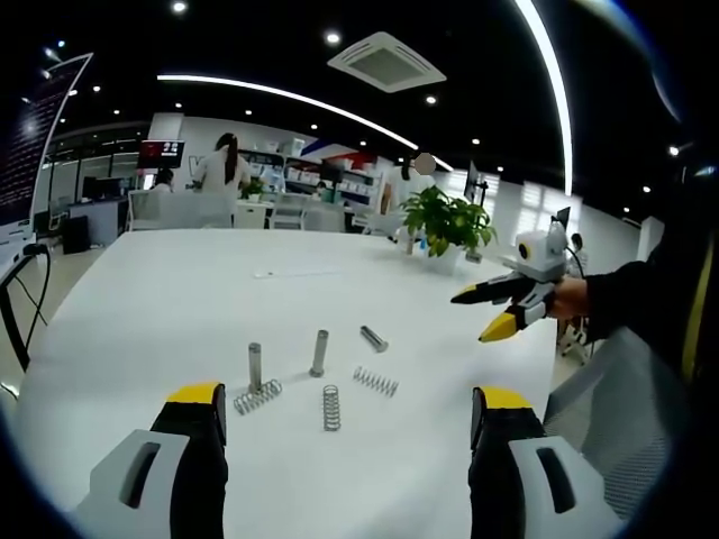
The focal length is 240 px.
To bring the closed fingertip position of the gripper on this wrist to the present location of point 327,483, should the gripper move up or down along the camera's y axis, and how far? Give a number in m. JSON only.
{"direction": "down", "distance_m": 0.100}

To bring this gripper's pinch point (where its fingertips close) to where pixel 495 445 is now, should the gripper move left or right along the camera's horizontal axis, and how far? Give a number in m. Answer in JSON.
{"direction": "right", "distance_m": 0.043}

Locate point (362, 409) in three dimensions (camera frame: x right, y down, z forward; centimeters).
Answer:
(0.9, 13.4, 22.2)

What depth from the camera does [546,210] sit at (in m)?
3.799

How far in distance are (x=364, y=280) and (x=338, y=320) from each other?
249 mm

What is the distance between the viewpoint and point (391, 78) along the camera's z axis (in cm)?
195.2

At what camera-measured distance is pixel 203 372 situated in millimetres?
212

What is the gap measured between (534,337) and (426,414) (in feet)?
1.457

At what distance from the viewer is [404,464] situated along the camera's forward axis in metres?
0.160

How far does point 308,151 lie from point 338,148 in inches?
33.93

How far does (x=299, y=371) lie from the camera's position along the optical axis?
0.260m

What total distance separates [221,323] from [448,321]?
428mm

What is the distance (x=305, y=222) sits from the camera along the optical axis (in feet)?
9.759

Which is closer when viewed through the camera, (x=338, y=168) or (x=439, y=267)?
(x=439, y=267)

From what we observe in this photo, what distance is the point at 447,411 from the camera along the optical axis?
230mm

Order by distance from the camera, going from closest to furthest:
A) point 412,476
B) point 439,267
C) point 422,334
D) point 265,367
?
point 412,476 → point 265,367 → point 422,334 → point 439,267

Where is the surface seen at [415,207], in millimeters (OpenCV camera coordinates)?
(250, -297, 917)

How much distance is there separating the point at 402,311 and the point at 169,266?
55.3 centimetres

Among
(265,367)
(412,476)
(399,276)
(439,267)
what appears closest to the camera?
(412,476)

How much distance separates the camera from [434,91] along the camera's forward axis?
260.8 cm

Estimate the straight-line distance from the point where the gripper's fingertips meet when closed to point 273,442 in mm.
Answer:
117

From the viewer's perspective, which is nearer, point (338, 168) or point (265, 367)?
point (265, 367)

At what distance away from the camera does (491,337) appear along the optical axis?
223 mm

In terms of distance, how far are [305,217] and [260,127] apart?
144.55 inches

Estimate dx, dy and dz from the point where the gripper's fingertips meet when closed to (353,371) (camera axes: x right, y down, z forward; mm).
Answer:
(-4, 55, 165)

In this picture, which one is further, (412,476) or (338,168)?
(338,168)

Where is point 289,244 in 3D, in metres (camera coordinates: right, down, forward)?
(-0.246, -0.136, 0.879)
